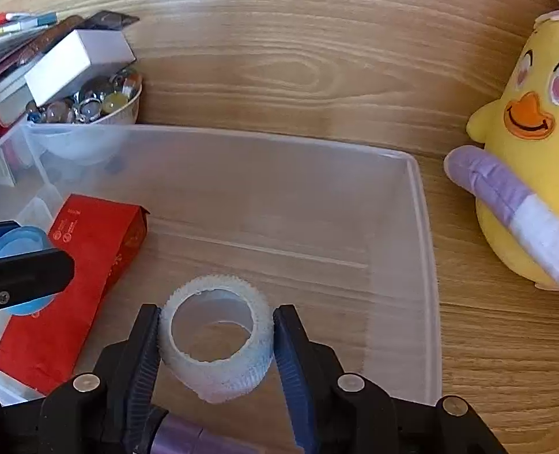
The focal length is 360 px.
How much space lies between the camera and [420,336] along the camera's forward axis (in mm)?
109

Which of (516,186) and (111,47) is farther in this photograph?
(111,47)

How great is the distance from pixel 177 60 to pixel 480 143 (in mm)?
276

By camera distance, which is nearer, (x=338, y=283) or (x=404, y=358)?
(x=404, y=358)

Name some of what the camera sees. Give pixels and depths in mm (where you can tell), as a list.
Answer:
- red packet [89,250]: 186 mm
- white ribbed roll [227,377]: 95 mm
- blue roll [19,244]

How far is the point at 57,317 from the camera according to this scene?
164 mm

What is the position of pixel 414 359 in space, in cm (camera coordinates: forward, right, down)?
(11.0, 4.7, 4.4)

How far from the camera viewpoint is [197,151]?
0.190 m

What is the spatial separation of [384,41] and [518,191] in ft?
0.531

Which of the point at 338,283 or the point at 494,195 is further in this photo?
the point at 338,283

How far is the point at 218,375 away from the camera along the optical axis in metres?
0.095

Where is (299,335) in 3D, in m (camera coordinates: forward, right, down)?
(0.100, 0.006, 0.031)

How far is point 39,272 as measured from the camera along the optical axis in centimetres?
10.9

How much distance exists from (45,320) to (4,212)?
0.300ft

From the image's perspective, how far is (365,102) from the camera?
28.6 cm

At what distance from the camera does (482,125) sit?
0.811 feet

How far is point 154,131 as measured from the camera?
0.599ft

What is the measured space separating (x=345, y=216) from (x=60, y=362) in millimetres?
178
